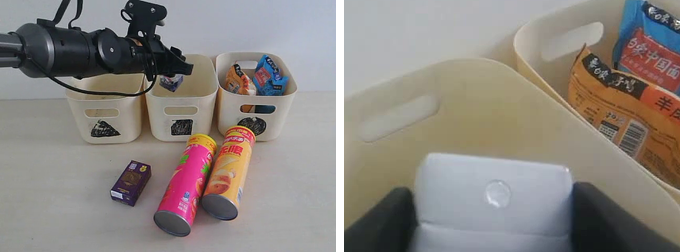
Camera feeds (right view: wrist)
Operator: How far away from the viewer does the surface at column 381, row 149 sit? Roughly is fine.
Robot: Roughly 33 centimeters from the viewpoint.
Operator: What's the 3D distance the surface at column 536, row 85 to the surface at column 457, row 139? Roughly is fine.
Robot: Straight line: 11 centimeters.
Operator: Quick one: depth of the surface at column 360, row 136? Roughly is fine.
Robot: About 31 centimeters from the camera.
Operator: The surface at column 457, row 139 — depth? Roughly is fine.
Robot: I'd say 36 centimeters.
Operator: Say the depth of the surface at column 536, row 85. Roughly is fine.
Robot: 30 centimeters from the camera.
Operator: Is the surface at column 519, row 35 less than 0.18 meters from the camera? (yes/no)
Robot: no
